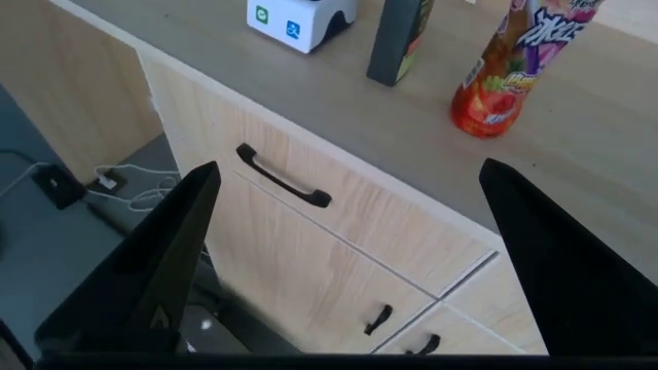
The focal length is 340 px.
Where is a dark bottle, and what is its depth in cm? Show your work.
Pixel: (399, 41)
Edge pixels: (377, 32), (415, 44)
Size in the image = sqrt((415 - 377)^2 + (44 - 32)^2) = 40 px
Real size ≈ 4.2 cm
Depth = focal length * real size / size in the image = 340 * 4.2 / 40 = 35.7 cm
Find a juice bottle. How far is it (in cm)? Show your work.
Pixel: (509, 71)
Edge pixels: (492, 35), (542, 72)
Size in the image = sqrt((542 - 492)^2 + (72 - 35)^2) = 62 px
Real size ≈ 4.8 cm
Depth = focal length * real size / size in the image = 340 * 4.8 / 62 = 26.3 cm
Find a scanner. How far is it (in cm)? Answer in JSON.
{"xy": [297, 19], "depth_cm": 35.8}
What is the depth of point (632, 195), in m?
0.318
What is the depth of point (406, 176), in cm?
30.6
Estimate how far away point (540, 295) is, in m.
0.090
